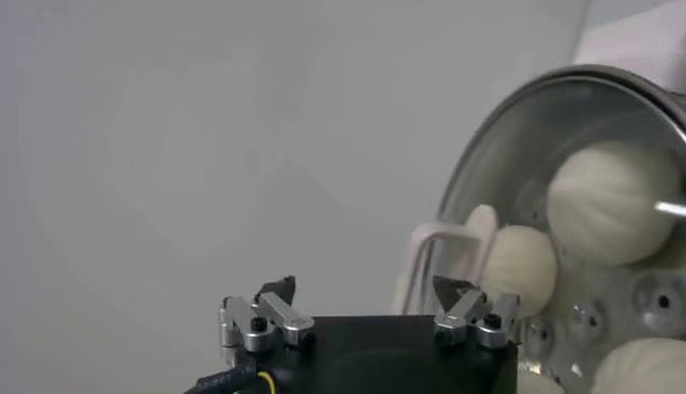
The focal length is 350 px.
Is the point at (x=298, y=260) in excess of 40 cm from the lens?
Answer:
Yes.
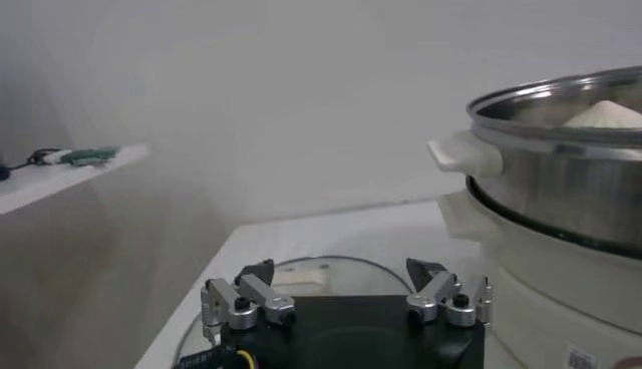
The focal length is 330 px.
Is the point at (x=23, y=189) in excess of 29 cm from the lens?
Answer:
Yes.
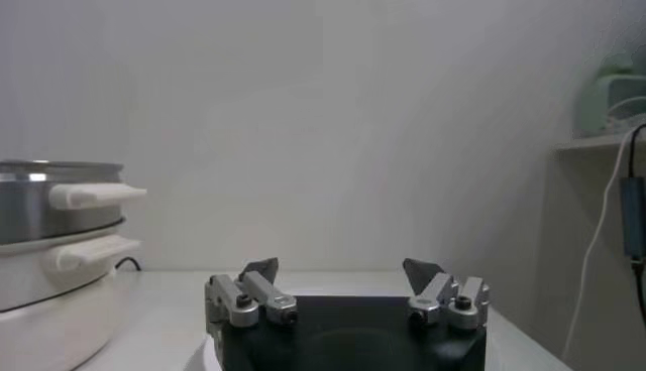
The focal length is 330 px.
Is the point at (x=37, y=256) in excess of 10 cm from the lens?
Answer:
Yes.
